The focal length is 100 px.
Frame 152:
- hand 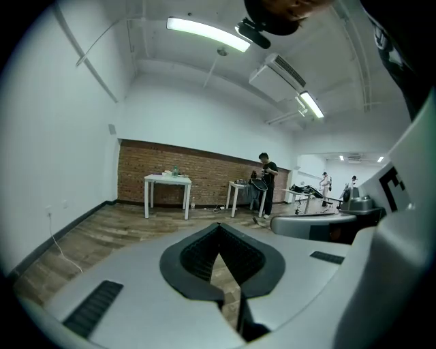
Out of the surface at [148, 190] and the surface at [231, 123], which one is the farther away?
surface at [231, 123]
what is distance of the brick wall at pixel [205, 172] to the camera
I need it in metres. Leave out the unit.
2.47
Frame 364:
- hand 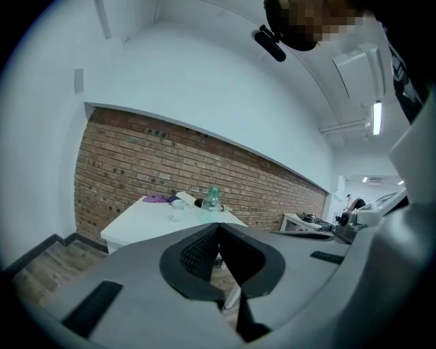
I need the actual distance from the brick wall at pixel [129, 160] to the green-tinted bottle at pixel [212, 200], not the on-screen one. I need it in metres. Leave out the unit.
0.77
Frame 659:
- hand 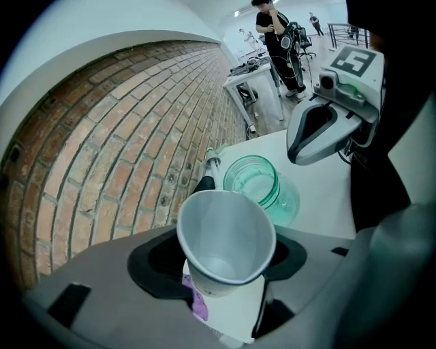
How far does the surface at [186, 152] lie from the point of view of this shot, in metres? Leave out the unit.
0.47
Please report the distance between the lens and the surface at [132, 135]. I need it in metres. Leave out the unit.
0.28
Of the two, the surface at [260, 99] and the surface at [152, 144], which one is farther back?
surface at [260, 99]
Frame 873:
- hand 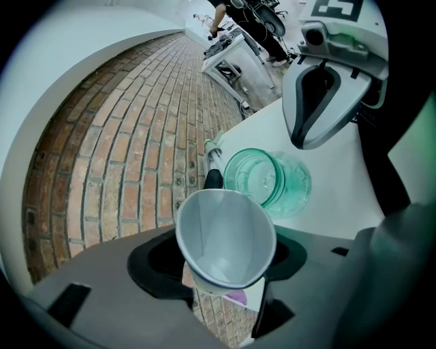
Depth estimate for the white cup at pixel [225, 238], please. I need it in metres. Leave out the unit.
0.10
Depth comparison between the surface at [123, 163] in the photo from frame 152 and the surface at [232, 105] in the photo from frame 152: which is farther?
surface at [232, 105] in the photo from frame 152
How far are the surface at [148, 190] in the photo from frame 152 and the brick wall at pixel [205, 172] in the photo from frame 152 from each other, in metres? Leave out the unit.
1.35
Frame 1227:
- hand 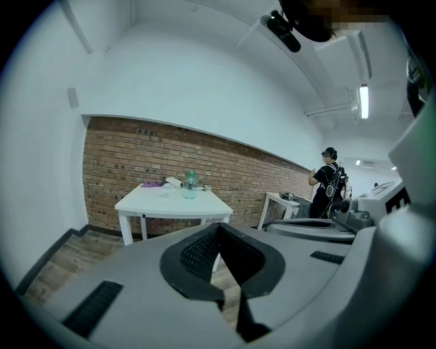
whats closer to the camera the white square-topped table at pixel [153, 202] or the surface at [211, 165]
white square-topped table at pixel [153, 202]
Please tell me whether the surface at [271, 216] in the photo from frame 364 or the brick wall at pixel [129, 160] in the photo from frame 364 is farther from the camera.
surface at [271, 216] in the photo from frame 364
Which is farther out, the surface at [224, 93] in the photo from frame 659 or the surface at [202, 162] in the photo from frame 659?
surface at [224, 93] in the photo from frame 659
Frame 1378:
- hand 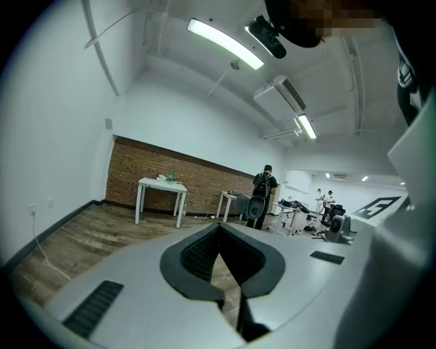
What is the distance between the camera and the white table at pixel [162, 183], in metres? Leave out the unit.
1.71
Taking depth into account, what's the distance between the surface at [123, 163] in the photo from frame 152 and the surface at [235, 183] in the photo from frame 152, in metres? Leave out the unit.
2.53
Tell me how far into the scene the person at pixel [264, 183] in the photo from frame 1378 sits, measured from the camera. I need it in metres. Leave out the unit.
1.84
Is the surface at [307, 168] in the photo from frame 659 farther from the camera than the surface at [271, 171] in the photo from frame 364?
No
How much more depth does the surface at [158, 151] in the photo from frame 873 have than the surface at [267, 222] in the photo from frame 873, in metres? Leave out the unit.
0.29
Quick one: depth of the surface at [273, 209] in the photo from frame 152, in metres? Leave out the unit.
2.92
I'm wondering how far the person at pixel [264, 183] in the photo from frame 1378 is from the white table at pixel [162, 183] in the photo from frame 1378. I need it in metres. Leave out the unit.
1.89
